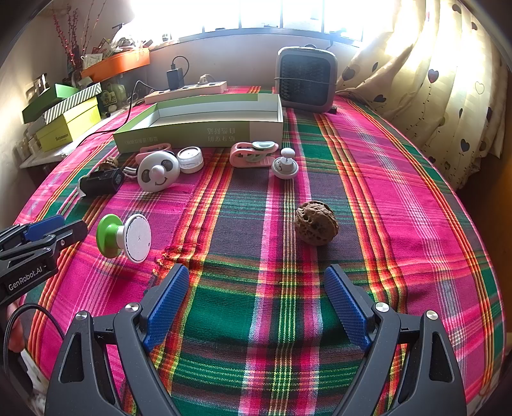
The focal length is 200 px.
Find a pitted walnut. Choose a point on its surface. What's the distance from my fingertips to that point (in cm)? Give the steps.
Where the fingertips would meet: pixel (256, 268), depth ≈ 12.9 cm
Pitted walnut: pixel (316, 222), depth ≈ 12.2 cm
Ahead = object depth - fingertip depth = 12.2 - 12.9 = -0.7 cm
Right of the fingertips ≈ 3.8 cm
Down from the fingertips ≈ -3.1 cm
Straight-line distance = √(ahead² + right² + down²) = √((-0.7)² + 3.8² + (-3.1)²) = 5.0 cm
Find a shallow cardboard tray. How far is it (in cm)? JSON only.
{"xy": [205, 133], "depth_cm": 21.6}
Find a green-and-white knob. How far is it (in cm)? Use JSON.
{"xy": [124, 237], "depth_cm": 10.1}
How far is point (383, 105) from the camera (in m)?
0.464
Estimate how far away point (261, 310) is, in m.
0.104
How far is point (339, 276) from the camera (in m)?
0.095
